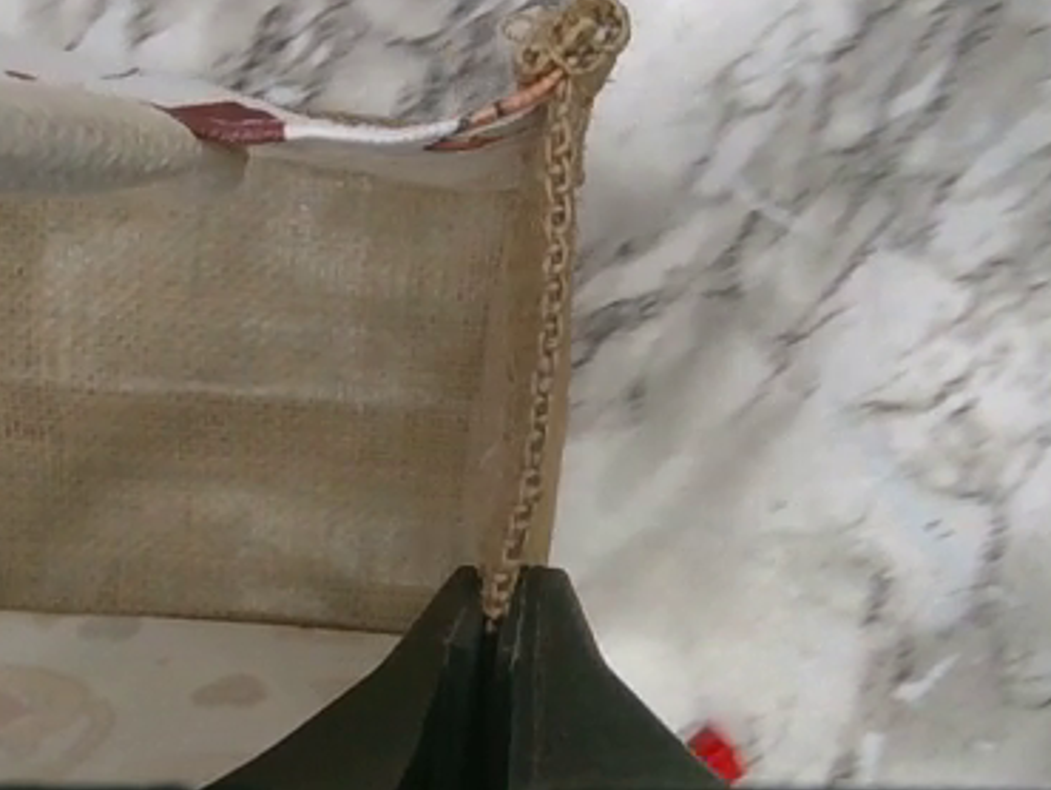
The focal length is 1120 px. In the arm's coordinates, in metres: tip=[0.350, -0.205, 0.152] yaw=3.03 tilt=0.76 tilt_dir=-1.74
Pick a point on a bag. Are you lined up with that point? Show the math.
Bag: at (26, 331)
Where the gripper would land if lowered straight down: (496, 466)
Gap right in the image ≈ -0.105 m
Gap up in the image ≈ 0.035 m
Image right, in the arm's axes = (cos(yaw), sin(yaw)) = (cos(3.03), sin(3.03)) = (-0.994, 0.111)
Image up, in the arm's axes = (-sin(yaw), cos(yaw)) = (-0.111, -0.994)
Move = gap right · image right + gap up · image up = -0.105 · (-0.994, 0.111) + 0.035 · (-0.111, -0.994) = (0.100, -0.046) m
Target = tip + move = (0.350, -0.205) + (0.100, -0.046) = (0.450, -0.251) m
Distance to move = √(0.100² + (-0.046)²) = 0.110 m
Lined up (within 0.02 m)? 0.110 ≥ 0.02, so no
